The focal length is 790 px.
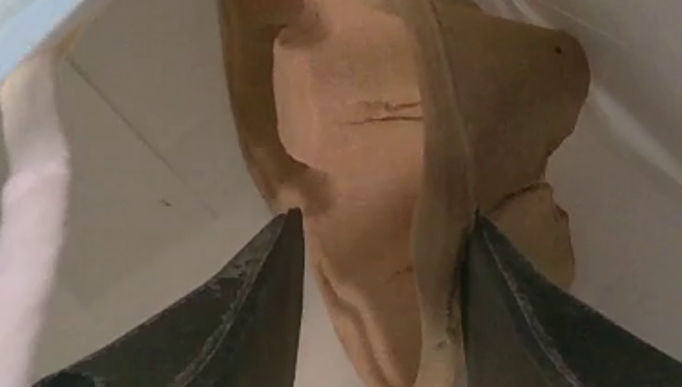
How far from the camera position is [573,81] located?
0.526ft

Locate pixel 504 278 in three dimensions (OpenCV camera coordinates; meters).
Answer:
(0.023, 0.012, 0.108)

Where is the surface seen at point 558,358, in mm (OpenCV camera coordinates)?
(23, 17, 82)

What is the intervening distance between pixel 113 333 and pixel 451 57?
10.35 inches

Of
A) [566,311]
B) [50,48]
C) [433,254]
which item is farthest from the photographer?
[50,48]

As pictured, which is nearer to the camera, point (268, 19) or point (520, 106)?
point (520, 106)

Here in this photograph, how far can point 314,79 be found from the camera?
193 mm

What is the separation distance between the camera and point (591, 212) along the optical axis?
38.0 cm

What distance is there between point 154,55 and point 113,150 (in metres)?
0.044

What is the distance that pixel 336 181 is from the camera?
8.01 inches

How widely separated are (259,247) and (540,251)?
0.205ft

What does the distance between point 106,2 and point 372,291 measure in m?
0.178

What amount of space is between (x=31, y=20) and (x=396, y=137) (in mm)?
182

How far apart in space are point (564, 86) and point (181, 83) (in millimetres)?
201

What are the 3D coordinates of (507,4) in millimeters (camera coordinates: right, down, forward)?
(73, -82, 333)

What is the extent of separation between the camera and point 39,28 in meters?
0.305

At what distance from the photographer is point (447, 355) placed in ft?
0.532

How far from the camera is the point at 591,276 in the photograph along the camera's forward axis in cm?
39.2

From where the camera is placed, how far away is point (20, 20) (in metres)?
0.303

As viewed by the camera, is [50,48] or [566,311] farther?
[50,48]

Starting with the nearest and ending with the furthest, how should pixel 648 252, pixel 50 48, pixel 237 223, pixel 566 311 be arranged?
pixel 566 311 < pixel 50 48 < pixel 237 223 < pixel 648 252

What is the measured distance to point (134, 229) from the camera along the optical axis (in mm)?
347
